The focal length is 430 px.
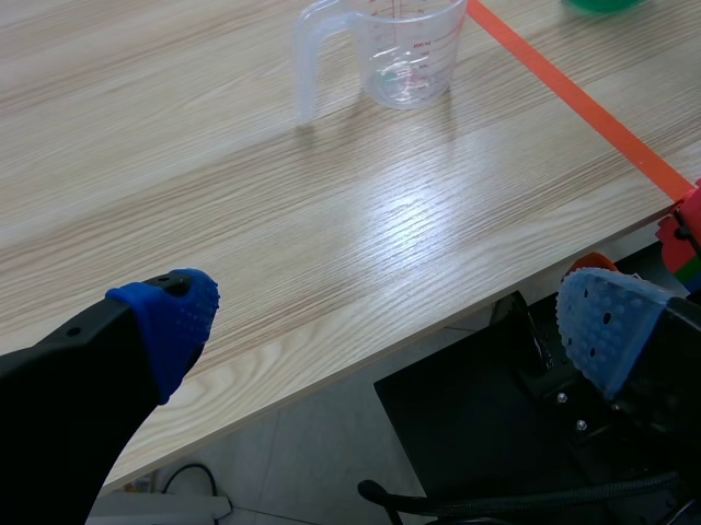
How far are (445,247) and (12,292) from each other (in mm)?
307

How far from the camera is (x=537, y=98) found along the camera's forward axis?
0.345 metres

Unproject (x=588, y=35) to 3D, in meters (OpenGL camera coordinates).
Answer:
(0.206, 0.208, -0.374)

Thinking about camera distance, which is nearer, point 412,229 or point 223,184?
point 412,229

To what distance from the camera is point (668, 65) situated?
34.8 centimetres

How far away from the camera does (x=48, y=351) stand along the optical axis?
6.5 cm

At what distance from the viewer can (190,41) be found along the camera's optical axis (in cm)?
42.6

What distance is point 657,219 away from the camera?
0.295m

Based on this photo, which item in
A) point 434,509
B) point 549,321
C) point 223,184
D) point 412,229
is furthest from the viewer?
point 549,321

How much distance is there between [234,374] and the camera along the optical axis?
10.29 inches

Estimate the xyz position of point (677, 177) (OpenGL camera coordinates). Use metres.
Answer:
(0.227, 0.066, -0.299)

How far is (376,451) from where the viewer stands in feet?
3.000

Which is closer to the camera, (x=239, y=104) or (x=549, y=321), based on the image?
(x=239, y=104)

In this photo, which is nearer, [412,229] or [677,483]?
[412,229]

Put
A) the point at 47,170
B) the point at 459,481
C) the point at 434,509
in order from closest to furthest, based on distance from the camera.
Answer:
the point at 47,170 < the point at 434,509 < the point at 459,481

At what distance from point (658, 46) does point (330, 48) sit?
282 mm

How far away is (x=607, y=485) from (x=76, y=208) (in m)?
0.501

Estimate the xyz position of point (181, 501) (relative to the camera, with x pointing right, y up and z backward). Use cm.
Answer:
(-27.6, -36.8, -68.1)

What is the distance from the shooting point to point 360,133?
34.4 centimetres

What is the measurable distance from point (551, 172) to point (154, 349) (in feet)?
0.989

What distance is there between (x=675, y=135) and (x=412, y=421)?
0.352 m

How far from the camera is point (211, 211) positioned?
0.321 m

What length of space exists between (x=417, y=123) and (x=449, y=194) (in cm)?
7.5
